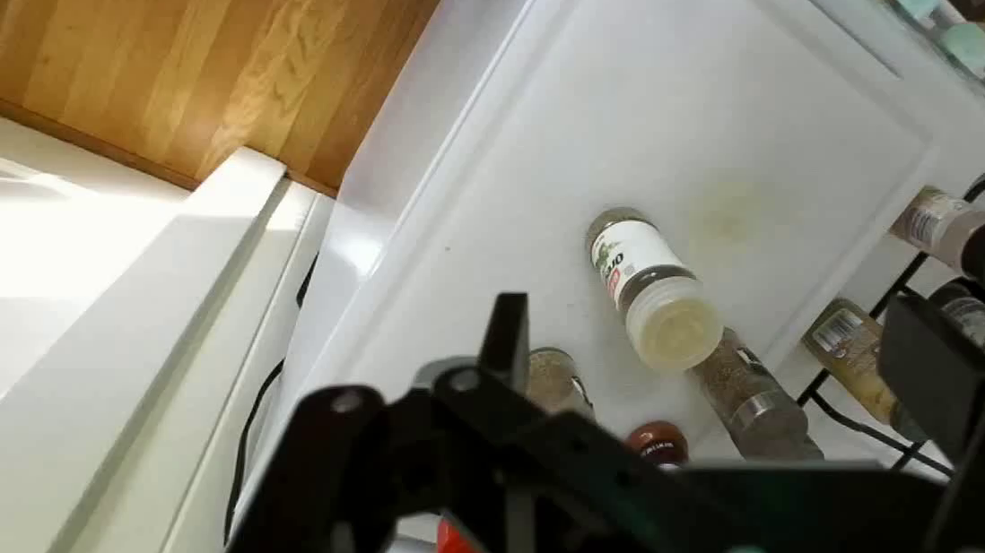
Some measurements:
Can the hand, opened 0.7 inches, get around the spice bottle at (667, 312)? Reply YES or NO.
NO.
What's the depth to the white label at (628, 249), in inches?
14 inches.
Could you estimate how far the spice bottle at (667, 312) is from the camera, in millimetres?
308 millimetres.
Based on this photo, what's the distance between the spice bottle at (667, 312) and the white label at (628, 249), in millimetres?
56 millimetres.
